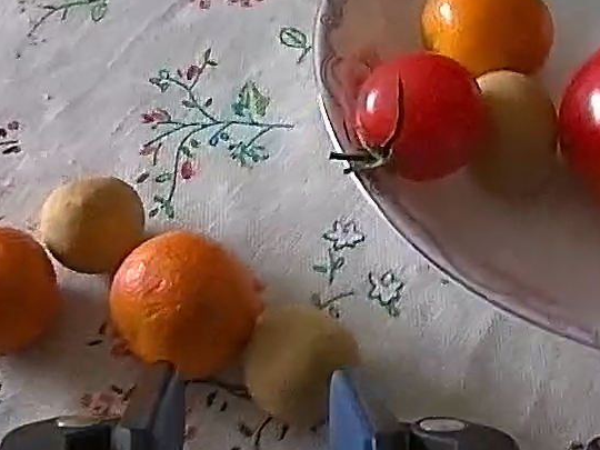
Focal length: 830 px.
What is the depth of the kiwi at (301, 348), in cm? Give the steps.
Real size: about 2.5 cm
Endpoints: (262, 411), (324, 312)
Size in pixels = sqrt((324 - 262)^2 + (411 - 312)^2) = 117 px
Depth = focal length * real size / size in pixels = 830 * 2.5 / 117 = 17.7 cm
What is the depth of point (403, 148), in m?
0.17
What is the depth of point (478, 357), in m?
0.19
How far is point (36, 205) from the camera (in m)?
0.23
